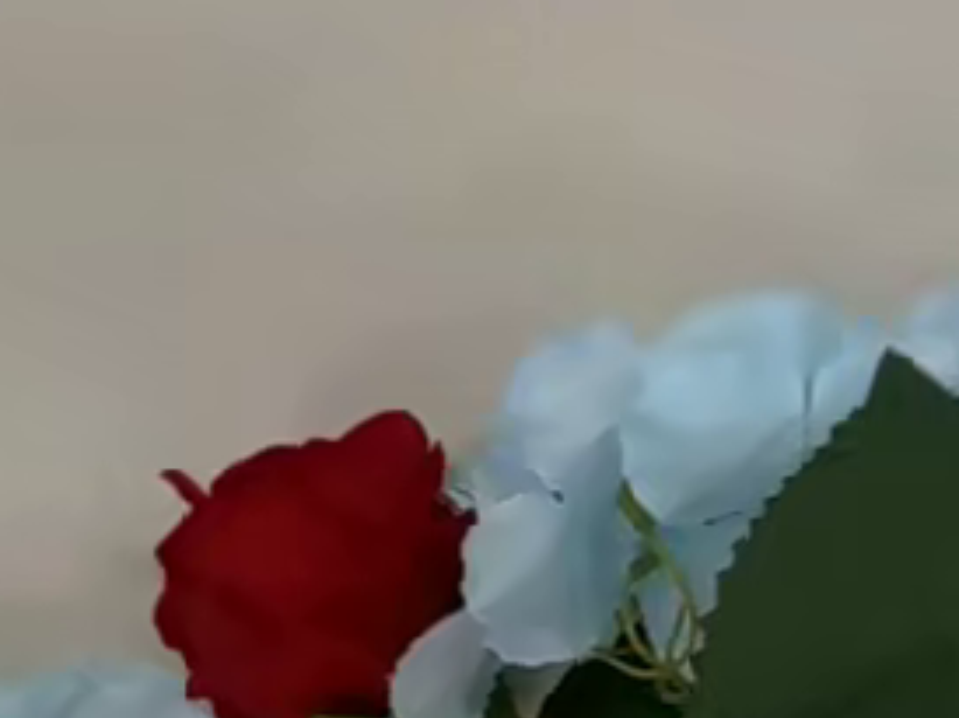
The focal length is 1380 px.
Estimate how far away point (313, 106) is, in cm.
35.3
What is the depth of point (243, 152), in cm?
36.0
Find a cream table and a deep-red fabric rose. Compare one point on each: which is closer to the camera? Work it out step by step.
Cream table: at (145, 50), depth ≈ 37.5 cm
Deep-red fabric rose: at (313, 569), depth ≈ 27.6 cm
Depths: 27.6 < 37.5
Closer to the camera: deep-red fabric rose
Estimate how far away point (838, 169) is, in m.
0.299
